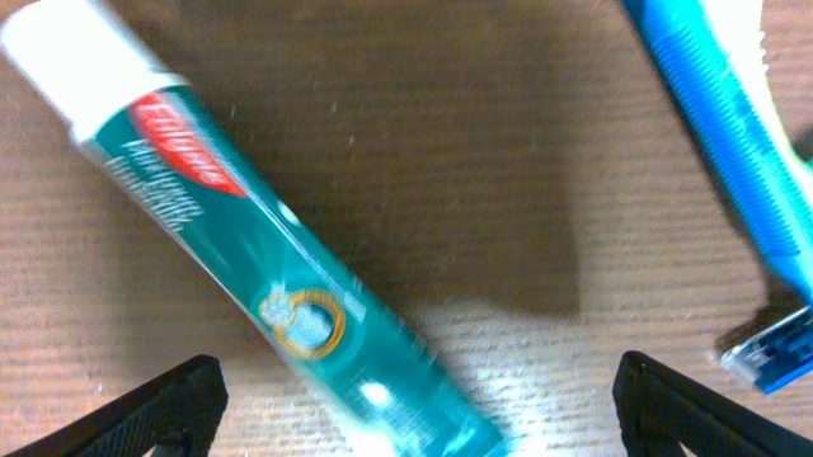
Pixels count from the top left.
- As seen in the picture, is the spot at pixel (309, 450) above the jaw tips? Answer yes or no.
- No.
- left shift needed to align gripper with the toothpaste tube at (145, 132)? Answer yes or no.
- Yes
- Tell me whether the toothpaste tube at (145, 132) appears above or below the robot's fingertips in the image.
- In the image, the toothpaste tube at (145, 132) is above the robot's fingertips.
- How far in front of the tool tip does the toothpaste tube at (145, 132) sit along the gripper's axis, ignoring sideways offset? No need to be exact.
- 1 centimeter forward.
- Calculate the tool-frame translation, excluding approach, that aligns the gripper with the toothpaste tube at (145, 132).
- Go 5.2 cm to the left and 5.4 cm up.
